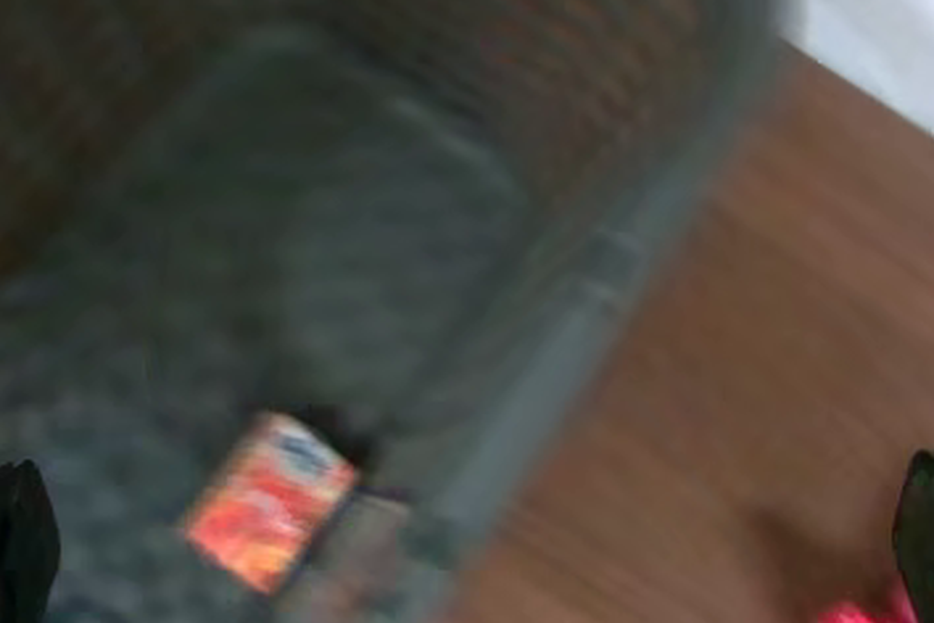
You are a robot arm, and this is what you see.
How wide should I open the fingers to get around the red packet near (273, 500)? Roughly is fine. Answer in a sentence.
It's about 3 inches across.
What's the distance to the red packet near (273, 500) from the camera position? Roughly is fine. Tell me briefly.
Roughly 17 inches.
